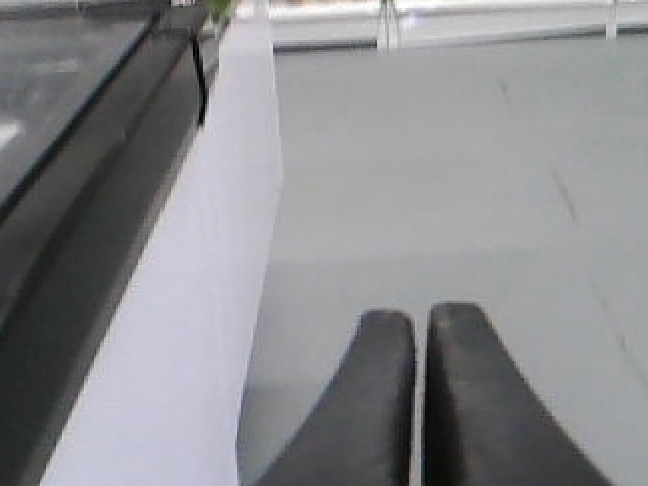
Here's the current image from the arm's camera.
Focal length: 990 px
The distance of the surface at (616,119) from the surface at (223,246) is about 2.19 m.
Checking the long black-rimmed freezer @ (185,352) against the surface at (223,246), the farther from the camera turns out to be the surface at (223,246).
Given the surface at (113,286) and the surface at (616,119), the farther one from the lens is the surface at (616,119).
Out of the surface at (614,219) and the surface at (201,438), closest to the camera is the surface at (201,438).
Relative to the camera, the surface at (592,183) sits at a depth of 2.58 m.
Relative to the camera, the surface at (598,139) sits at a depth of 2.86 m.
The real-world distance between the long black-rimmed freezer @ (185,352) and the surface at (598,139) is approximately 2.24 m.
